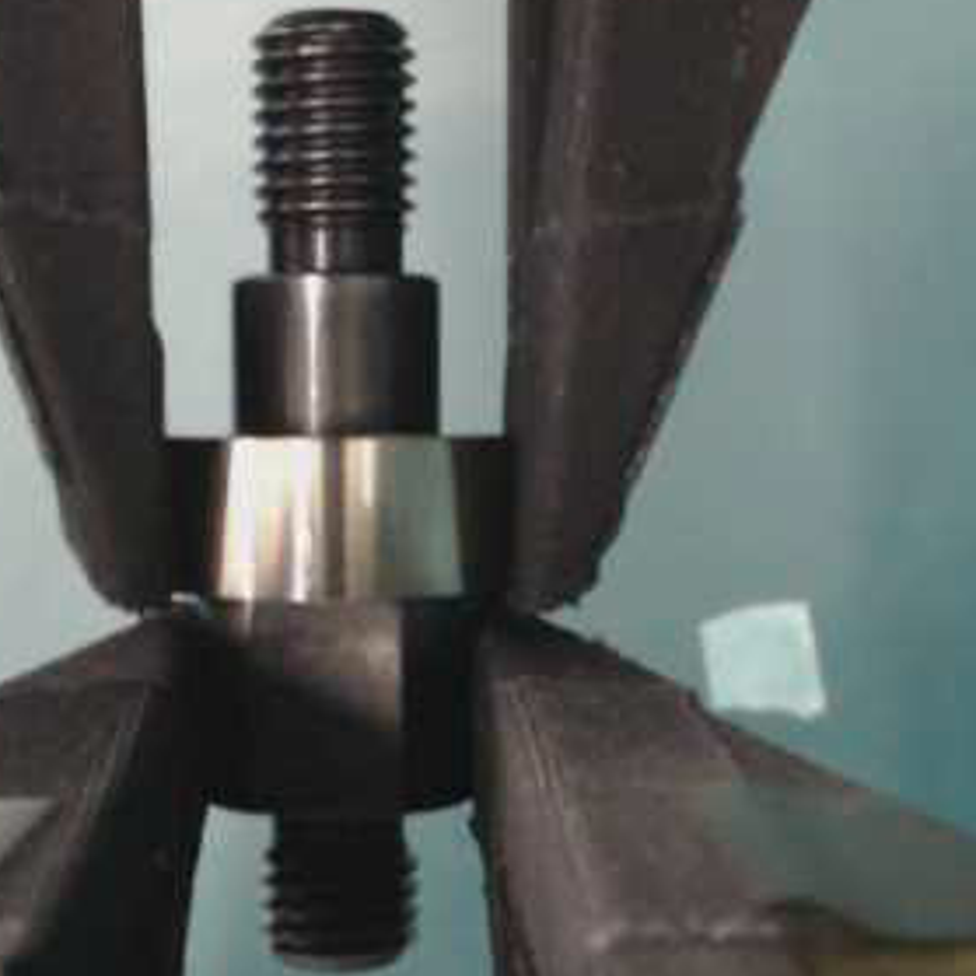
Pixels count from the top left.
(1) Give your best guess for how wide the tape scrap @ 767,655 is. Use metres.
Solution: 0.012 metres
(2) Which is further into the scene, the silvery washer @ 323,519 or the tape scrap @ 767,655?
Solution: the tape scrap
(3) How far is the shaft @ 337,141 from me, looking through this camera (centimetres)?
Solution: 15.3 centimetres
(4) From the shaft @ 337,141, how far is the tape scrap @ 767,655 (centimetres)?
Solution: 9.9 centimetres
